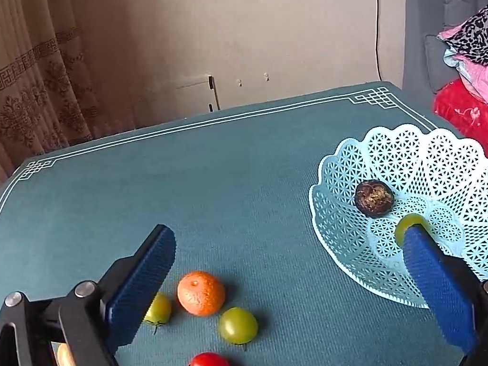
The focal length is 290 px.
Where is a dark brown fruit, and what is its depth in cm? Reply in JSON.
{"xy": [372, 199], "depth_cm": 27.6}
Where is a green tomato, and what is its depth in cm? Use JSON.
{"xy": [238, 325], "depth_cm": 18.7}
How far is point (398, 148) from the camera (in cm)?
32.4
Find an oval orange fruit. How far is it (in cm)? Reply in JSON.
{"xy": [201, 295], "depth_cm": 20.4}
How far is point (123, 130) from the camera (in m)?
1.363
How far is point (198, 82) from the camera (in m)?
1.366
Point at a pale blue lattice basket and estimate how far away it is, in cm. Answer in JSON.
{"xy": [438, 175], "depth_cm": 30.6}
